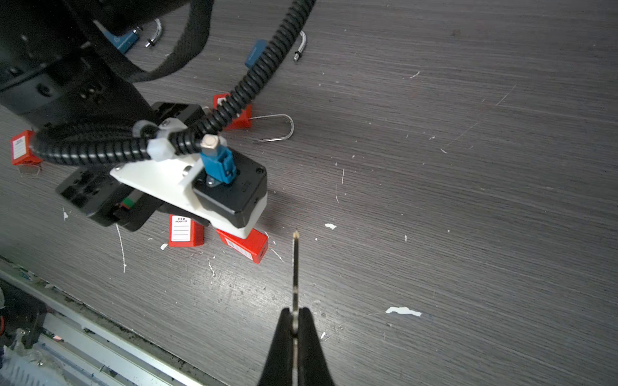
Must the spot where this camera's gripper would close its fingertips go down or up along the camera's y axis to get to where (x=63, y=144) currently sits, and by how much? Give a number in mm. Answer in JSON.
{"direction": "up", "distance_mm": 71}

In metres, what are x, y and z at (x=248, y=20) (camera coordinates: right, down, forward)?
(-0.066, -0.230, 0.306)

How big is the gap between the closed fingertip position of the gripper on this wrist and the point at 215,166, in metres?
0.07

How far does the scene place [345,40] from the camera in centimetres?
27.3

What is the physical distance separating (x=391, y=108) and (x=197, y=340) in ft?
1.18

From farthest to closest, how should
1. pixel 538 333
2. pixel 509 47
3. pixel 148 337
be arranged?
pixel 148 337 → pixel 509 47 → pixel 538 333

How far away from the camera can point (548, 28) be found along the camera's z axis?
0.23 metres

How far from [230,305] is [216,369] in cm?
7.4

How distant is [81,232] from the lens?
33.3 centimetres

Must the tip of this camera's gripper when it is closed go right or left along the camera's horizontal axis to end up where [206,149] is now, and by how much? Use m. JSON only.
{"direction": "left", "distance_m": 0.038}

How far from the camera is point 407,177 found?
24.2cm

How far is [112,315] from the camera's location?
30.7 centimetres

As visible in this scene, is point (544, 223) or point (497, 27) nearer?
point (544, 223)

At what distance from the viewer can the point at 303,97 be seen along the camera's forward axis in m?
0.28

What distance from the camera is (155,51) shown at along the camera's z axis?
33.6cm

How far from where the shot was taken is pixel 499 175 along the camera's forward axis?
0.22 m

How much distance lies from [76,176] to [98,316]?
27.3 centimetres

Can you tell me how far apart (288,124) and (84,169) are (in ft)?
0.65

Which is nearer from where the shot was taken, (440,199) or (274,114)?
(440,199)

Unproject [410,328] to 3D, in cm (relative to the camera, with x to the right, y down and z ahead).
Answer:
(12.0, 13.2, 22.6)

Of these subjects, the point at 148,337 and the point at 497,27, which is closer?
the point at 497,27

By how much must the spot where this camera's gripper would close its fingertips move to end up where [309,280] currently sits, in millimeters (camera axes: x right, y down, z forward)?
(17, 44, 159)

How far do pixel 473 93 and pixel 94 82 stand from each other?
0.33 metres

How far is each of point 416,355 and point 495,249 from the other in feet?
0.42

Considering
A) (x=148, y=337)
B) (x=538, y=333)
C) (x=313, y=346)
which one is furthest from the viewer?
(x=148, y=337)

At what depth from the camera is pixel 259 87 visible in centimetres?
9.1

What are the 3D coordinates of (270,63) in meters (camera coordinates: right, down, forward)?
(-0.010, -0.049, 0.087)
